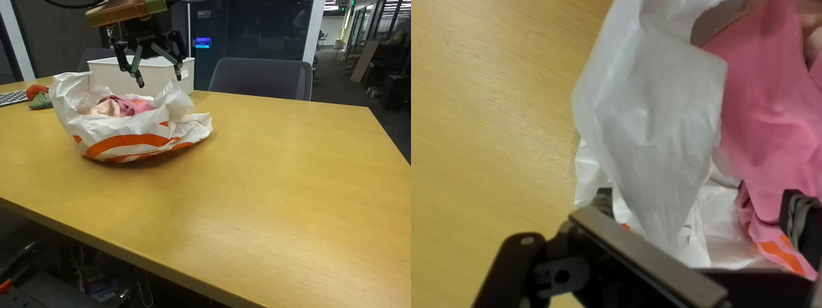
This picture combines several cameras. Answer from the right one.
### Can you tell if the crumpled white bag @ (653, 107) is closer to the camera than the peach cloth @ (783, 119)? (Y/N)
Y

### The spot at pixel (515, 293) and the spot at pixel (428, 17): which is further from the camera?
the spot at pixel (428, 17)

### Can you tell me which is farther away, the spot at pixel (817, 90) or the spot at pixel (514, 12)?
the spot at pixel (514, 12)

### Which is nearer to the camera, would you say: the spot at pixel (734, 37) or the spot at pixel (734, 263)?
the spot at pixel (734, 37)

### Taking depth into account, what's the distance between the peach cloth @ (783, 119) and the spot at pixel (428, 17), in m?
0.34 metres

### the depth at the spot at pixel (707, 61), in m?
0.14 metres

